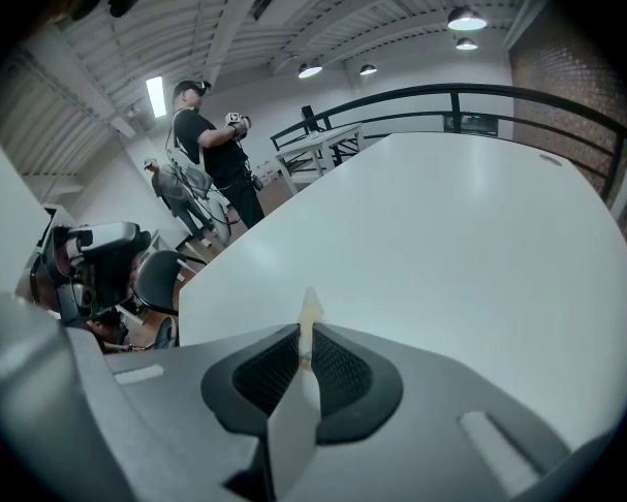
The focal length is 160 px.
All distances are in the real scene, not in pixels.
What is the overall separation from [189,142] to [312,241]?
1068 millimetres

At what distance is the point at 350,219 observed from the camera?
0.20 meters

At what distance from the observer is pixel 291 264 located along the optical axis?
0.18 meters

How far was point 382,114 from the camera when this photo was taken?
3.42 metres

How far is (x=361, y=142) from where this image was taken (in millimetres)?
1183

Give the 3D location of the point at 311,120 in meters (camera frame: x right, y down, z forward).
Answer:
(-0.021, -1.600, 1.585)

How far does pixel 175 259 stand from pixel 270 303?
0.80 meters

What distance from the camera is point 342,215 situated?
0.21 meters

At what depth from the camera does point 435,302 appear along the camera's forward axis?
0.313 ft

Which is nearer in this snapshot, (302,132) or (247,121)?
(247,121)

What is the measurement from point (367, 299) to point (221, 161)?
1.14m

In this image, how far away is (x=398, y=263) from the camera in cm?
12.9

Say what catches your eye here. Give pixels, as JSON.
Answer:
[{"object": "thin pale tissue", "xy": [311, 307]}]

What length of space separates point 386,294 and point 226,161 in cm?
114.7

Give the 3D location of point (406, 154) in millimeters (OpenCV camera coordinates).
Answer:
(205, -212, 283)

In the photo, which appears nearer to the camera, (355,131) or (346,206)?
(346,206)

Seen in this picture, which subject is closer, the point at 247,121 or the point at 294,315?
the point at 294,315

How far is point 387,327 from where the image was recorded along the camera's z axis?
0.324 feet
